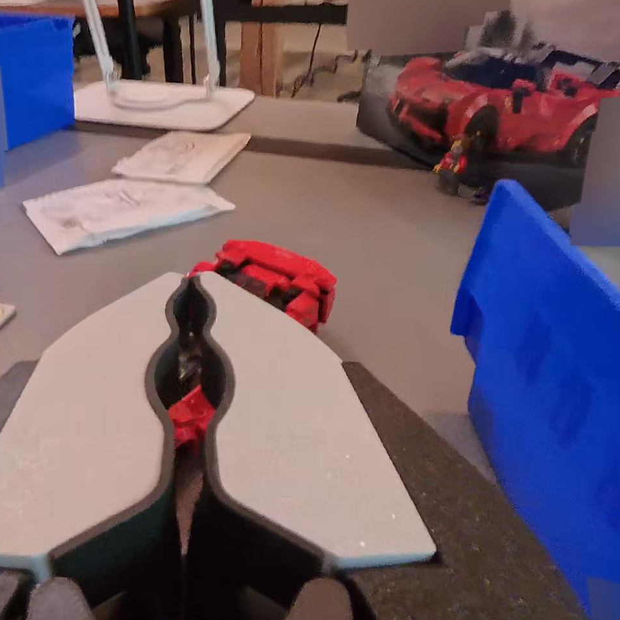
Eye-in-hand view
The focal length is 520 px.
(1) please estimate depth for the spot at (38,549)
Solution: around 5.8 cm
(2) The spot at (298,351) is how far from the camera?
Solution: around 9.9 cm
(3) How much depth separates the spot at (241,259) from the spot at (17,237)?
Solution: around 5.5 cm
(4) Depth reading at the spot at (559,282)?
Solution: around 15.4 cm
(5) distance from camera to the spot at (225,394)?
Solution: around 8.8 cm
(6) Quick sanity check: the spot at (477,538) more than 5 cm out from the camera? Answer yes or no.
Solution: yes
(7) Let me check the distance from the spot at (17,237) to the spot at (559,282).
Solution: around 31.7 cm
